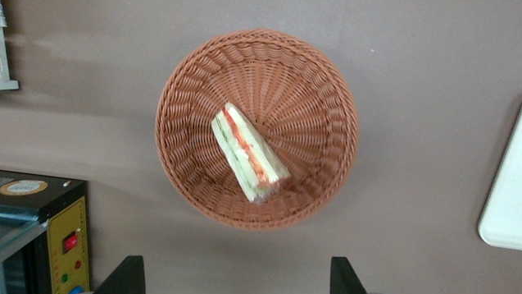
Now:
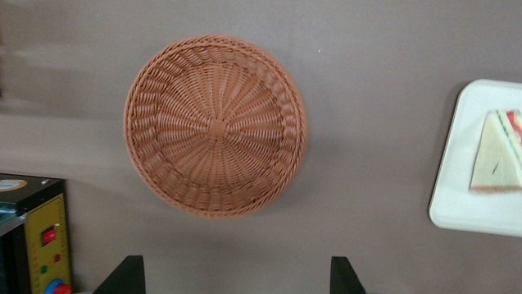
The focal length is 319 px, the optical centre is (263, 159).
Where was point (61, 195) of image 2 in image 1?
[83, 197]
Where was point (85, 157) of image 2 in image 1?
[109, 158]
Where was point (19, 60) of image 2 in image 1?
[41, 50]
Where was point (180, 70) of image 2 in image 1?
[219, 67]
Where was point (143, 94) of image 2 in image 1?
[178, 93]
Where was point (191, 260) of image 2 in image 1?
[218, 270]
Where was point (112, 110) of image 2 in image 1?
[141, 108]
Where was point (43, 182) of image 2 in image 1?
[65, 184]
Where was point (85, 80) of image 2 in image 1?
[112, 74]
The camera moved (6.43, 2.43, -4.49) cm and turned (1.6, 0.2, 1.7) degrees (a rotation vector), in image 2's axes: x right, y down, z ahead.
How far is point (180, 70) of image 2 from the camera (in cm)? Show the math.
Match in image 1: (219, 67)
Lens distortion: small
Without the rotation = (219, 67) rotated by (-1.6, -0.2, -1.7) degrees = (216, 78)
Disparity in x = 216 - 180 = 36 px
Pixels from centre = 216 - 263 = -47 px
Depth = (focal length × move right - pixels from centre × move ahead) / disparity = (319 × 6.43 - (-47) × (-4.49)) / 36 = (2051.17 - 211.03) / 36 = 1840.14 / 36 = 51.1 cm
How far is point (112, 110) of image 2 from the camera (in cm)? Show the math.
Match in image 1: (141, 108)
Lens distortion: small
Without the rotation = (141, 108) rotated by (-1.6, -0.2, -1.7) degrees = (139, 121)
Disparity in x = 139 - 112 = 27 px
Pixels from centre = 139 - 263 = -124 px
Depth = (focal length × move right - pixels from centre × move ahead) / disparity = (319 × 6.43 - (-124) × (-4.49)) / 27 = (2051.17 - 556.76) / 27 = 1494.41 / 27 = 55.3 cm
